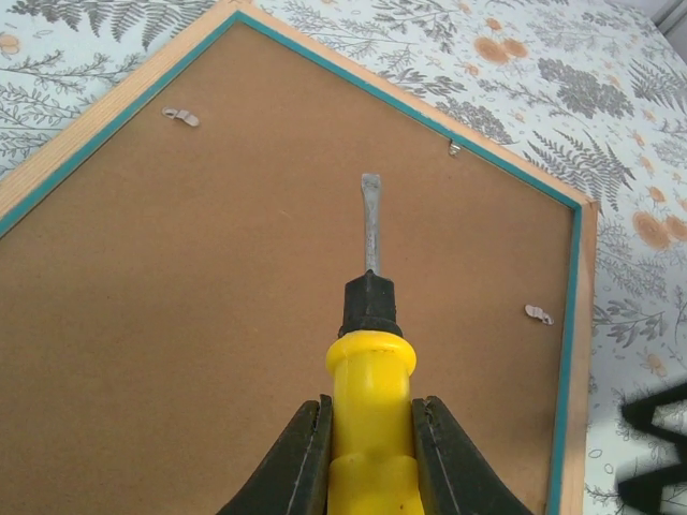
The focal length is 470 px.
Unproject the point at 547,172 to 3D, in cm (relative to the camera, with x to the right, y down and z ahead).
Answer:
(18.2, -7.6, 40.4)

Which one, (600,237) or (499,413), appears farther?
(600,237)

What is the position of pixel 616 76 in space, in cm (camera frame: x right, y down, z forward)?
(33.0, -21.8, 54.2)

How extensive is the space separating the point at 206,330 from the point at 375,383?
6.64 inches

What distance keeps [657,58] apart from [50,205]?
732 mm

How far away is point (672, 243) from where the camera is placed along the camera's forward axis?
0.413 meters

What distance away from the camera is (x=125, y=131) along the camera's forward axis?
0.272m

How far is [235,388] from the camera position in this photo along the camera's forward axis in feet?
0.749

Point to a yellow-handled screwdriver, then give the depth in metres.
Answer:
(370, 376), 0.089 metres

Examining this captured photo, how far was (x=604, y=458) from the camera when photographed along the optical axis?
0.917 feet

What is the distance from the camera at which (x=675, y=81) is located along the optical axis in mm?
595

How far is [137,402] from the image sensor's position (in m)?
0.212

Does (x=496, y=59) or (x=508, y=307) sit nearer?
(x=508, y=307)

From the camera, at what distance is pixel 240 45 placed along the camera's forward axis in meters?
0.342

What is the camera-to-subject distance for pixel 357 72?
0.362 m

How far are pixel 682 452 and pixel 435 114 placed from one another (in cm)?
27.4

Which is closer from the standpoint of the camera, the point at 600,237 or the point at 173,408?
the point at 173,408

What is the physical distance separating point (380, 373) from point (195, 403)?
6.19 inches
